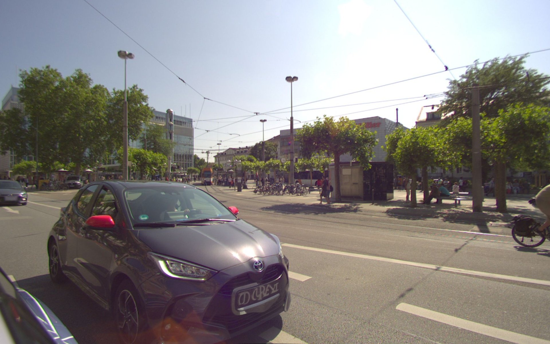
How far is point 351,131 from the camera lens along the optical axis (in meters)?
19.7

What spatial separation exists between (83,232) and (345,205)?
15.0 m

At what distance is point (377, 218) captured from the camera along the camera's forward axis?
531 inches

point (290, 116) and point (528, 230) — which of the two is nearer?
point (528, 230)

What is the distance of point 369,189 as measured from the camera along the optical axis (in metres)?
20.4

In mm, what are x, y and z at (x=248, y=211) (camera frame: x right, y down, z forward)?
(-1314, 2334, 17074)

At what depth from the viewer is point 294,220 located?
12891 millimetres

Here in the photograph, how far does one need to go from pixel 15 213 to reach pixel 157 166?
20.3m

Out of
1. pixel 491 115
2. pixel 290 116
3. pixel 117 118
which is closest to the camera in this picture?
pixel 290 116

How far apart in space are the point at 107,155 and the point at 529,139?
185 ft

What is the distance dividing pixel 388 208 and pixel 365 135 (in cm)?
479

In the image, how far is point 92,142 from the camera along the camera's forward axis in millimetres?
41781

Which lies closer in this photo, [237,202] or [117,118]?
[237,202]

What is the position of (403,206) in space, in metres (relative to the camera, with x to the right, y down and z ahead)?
(8.66, 2.22, 18.62)

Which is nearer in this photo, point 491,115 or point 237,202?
point 237,202

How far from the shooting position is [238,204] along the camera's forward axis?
842 inches

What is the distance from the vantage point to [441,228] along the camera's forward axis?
33.6ft

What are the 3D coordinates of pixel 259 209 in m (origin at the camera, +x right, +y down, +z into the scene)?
(-0.70, 2.33, 17.71)

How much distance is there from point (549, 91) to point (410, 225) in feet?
104

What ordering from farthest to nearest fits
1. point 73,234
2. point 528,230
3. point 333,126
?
1. point 333,126
2. point 73,234
3. point 528,230

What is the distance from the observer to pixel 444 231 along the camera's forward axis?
9.72 metres

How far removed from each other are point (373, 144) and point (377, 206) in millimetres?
3900

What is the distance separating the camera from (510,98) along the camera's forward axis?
31.1 m
